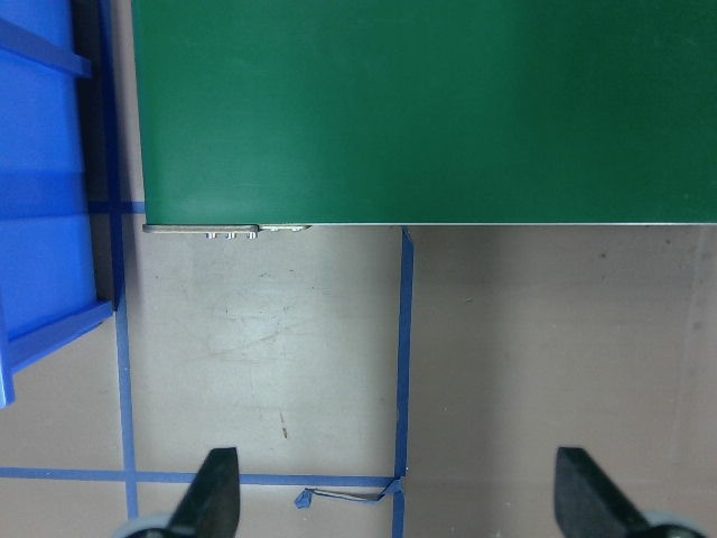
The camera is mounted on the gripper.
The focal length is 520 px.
Operator: Are the gripper fingertips closer than 20 cm to the blue plastic bin seen at (50,305)?
Robot: No
